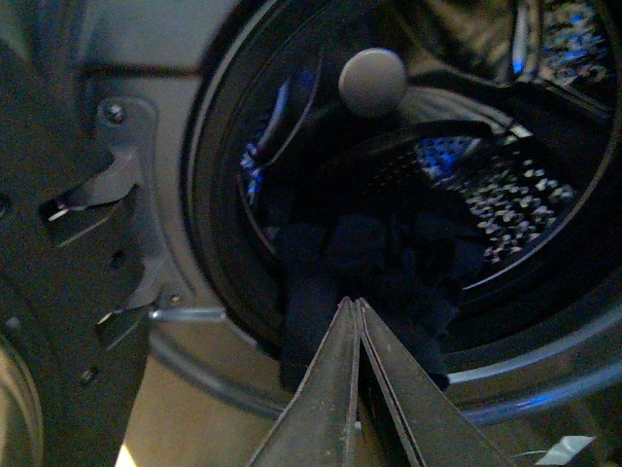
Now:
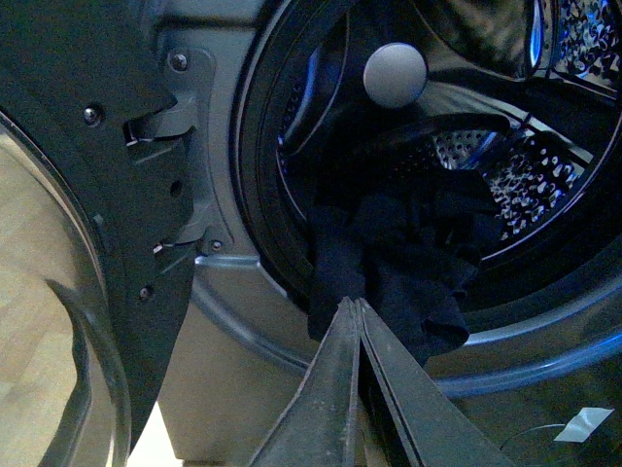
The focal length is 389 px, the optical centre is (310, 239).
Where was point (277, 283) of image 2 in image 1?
[245, 333]
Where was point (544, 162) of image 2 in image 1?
[528, 174]
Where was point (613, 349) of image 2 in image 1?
[598, 384]
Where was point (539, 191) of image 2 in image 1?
[523, 205]
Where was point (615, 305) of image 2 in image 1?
[601, 342]
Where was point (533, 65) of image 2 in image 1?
[516, 70]
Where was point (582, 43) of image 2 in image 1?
[569, 51]
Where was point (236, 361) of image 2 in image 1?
[206, 408]
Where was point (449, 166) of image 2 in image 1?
[431, 173]
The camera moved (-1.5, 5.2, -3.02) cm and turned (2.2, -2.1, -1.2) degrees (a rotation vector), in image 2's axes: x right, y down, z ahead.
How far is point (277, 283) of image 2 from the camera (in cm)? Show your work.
Same point in image 1: (245, 333)
Lens distortion: small
With the camera's turn undone = (245, 333) rotated by (-2.2, 2.1, 1.2) degrees = (257, 347)
Parallax in y = 347 - 283 = 64 px
Pixels from centre = 347 - 239 = 108 px
Depth = (focal length * move down - pixels from centre * move ahead) / parallax = (389 * 5.2 - 108 * (-3.02)) / 64 = (2022.8 - (-326.16)) / 64 = 2348.96 / 64 = 36.7 cm
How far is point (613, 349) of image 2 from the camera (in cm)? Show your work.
Same point in image 1: (598, 384)
Lens distortion: small
With the camera's turn undone = (598, 384) rotated by (-2.2, 2.1, 1.2) degrees = (622, 412)
Parallax in y = 412 - 349 = 63 px
Pixels from centre = 412 - 239 = 173 px
Depth = (focal length * move down - pixels from centre * move ahead) / parallax = (389 * 5.2 - 173 * (-3.02)) / 63 = (2022.8 - (-522.46)) / 63 = 2545.26 / 63 = 40.4 cm
